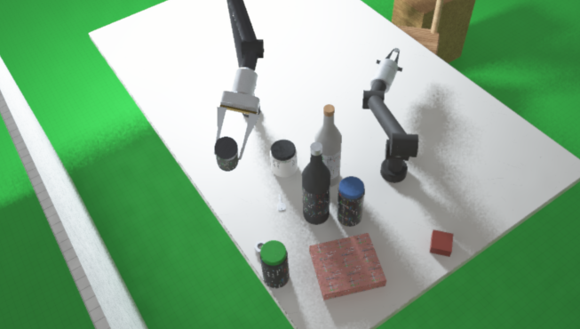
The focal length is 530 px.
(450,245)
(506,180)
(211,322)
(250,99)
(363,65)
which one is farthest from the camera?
(211,322)

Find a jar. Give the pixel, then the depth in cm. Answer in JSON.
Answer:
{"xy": [283, 158], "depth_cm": 156.4}

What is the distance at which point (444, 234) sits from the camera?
1.47 metres

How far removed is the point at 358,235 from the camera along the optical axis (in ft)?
4.81

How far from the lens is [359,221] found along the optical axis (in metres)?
1.52

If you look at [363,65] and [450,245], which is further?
[363,65]

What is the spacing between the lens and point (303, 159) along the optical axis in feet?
5.50

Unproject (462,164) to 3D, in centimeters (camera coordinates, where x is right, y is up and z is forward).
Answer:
(52.3, -0.1, 164.2)

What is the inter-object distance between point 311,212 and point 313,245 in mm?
92

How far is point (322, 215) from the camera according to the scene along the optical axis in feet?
4.92

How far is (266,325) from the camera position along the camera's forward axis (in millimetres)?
2108

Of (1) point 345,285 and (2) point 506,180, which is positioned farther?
(2) point 506,180

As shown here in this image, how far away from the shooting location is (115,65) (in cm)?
199.4

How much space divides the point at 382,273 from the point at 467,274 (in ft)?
3.17

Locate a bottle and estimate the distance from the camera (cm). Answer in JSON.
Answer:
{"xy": [330, 143], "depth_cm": 145.7}

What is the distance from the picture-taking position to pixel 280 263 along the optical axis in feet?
4.33

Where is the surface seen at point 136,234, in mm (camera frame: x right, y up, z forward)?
(-690, -313, 2385)

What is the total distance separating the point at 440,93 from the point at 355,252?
707 mm

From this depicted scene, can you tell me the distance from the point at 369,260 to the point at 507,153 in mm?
595

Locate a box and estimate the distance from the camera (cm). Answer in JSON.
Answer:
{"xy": [346, 266], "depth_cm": 141.0}
